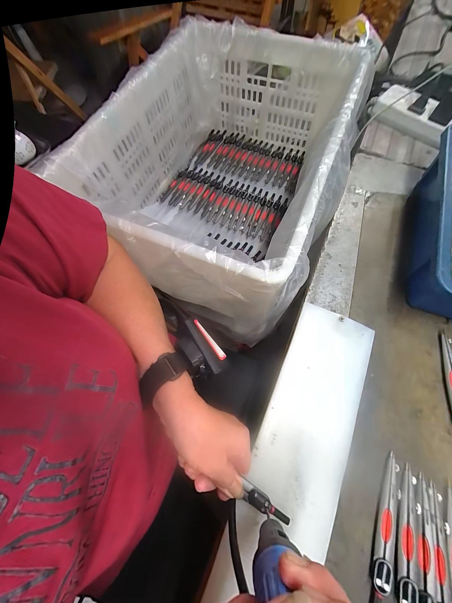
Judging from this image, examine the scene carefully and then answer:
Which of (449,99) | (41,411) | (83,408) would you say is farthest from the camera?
(449,99)

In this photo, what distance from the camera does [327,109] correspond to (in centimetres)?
45.4

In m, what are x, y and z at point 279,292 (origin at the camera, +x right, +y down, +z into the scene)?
(0.060, -0.010, 0.258)

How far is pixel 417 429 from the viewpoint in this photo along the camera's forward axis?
26.0cm

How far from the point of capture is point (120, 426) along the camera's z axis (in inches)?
7.93

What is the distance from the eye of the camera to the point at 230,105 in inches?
20.79

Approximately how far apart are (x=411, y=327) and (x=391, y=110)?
406mm

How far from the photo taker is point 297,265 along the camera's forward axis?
23.6 centimetres

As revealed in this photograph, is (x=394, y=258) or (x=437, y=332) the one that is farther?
(x=394, y=258)

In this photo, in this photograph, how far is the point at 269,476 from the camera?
239mm

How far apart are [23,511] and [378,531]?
0.974ft

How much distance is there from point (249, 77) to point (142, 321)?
0.538 meters

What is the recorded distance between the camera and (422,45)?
608 millimetres

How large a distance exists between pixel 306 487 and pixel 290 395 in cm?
8.8

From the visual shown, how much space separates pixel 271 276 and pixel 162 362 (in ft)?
0.446

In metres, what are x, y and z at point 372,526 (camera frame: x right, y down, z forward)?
(0.142, 0.219, 0.223)

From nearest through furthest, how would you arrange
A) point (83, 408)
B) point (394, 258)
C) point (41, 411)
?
point (41, 411), point (83, 408), point (394, 258)

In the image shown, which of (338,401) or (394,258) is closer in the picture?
(338,401)

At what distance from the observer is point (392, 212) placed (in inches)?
14.52

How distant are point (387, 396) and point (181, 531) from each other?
32.4cm

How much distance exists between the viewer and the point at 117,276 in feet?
0.817

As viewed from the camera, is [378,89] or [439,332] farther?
[378,89]

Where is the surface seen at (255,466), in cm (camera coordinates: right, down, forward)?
(3.1, 17.4, 24.3)
